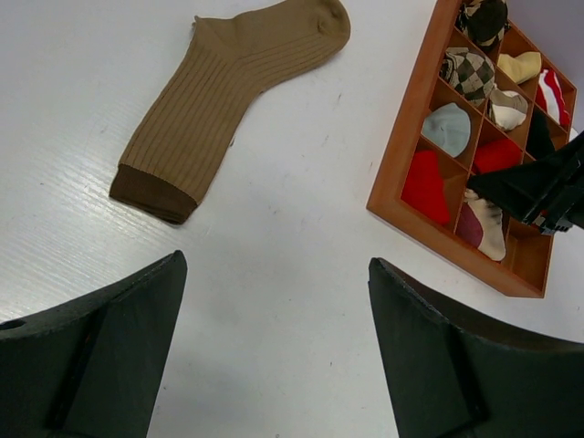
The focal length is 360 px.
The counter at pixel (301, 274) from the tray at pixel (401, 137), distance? 7.7 inches.
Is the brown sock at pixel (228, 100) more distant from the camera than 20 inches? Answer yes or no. No.
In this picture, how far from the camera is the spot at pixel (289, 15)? 15.3 inches.
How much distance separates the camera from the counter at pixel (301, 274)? 14.3 inches.
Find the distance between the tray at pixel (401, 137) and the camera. 16.2 inches.
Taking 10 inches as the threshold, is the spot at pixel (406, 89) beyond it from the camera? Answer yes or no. Yes.
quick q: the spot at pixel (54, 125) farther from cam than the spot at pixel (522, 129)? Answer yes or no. No.
